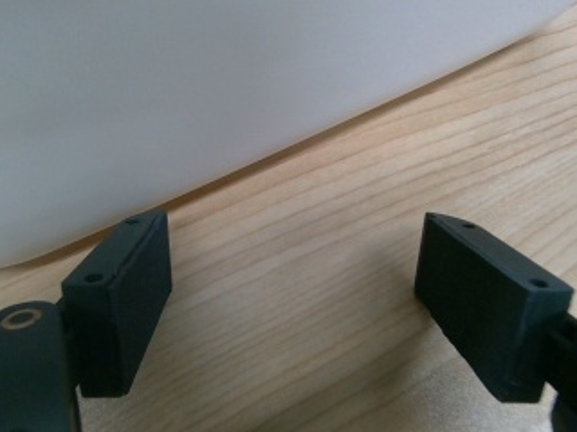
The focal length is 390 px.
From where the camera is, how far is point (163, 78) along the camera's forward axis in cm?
7.9

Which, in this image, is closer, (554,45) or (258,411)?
(258,411)

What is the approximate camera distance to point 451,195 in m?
0.13

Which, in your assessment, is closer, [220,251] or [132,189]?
[132,189]

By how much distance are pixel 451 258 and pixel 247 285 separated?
5.2 centimetres

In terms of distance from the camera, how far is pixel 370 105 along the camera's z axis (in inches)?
5.09

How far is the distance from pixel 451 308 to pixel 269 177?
2.60 inches

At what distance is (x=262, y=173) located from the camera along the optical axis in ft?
0.41

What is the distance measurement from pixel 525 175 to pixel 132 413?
135 millimetres

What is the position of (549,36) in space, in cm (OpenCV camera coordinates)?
(10.7, -7.4, 17.0)

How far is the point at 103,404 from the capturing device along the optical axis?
0.09 meters

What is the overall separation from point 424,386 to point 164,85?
0.09 metres

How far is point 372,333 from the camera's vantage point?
0.10m

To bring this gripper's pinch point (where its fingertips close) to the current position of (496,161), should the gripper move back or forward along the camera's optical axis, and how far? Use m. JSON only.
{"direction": "forward", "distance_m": 0.021}

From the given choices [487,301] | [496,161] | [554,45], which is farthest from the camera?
[554,45]

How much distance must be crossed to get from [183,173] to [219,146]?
0.01 m

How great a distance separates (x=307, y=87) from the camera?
108mm

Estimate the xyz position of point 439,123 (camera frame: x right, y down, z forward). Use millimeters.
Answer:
(52, -33, 142)

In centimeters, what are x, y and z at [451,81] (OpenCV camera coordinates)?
(6.1, -5.1, 15.3)

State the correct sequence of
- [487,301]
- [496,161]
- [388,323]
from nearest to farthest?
[487,301]
[388,323]
[496,161]

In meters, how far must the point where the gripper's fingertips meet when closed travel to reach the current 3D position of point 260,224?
0.01

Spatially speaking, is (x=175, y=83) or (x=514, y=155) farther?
(x=514, y=155)

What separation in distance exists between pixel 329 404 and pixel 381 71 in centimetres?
9.4

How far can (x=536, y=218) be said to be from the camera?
0.408 feet

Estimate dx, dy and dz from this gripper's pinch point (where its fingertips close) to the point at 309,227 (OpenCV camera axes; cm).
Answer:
(0.6, -0.4, 0.4)

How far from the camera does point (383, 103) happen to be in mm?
139

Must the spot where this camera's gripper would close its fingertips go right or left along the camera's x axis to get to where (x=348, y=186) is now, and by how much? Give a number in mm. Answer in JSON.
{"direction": "right", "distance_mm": 19}
